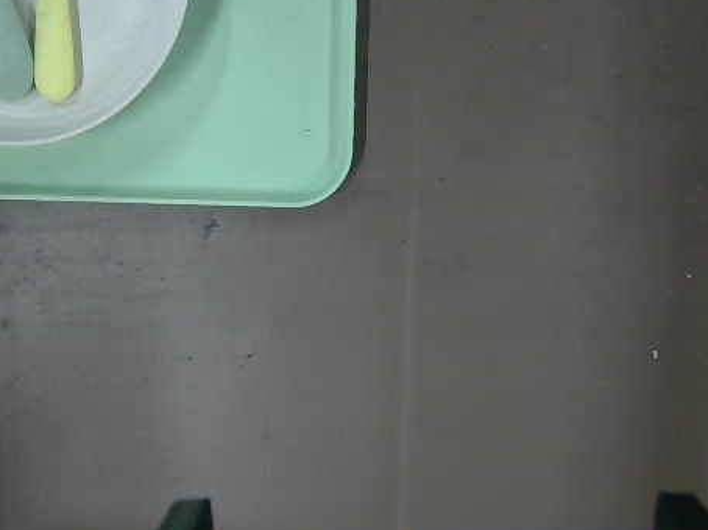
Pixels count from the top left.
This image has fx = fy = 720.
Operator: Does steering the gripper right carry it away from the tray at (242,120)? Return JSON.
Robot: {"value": true}
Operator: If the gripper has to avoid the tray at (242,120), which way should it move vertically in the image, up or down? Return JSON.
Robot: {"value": "down"}
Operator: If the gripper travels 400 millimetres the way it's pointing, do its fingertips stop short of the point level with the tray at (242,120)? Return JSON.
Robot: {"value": false}
